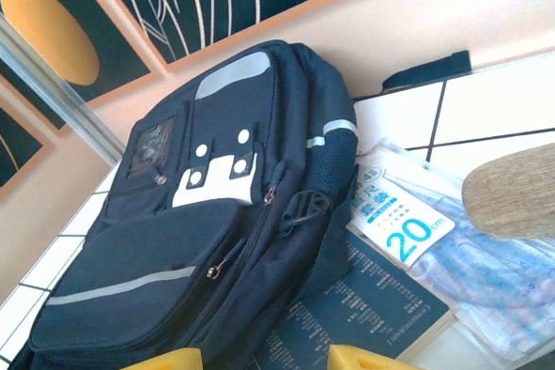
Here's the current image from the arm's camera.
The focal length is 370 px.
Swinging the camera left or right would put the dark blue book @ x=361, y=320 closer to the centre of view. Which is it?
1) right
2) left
1
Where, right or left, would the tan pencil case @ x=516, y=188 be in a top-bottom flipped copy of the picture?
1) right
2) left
1
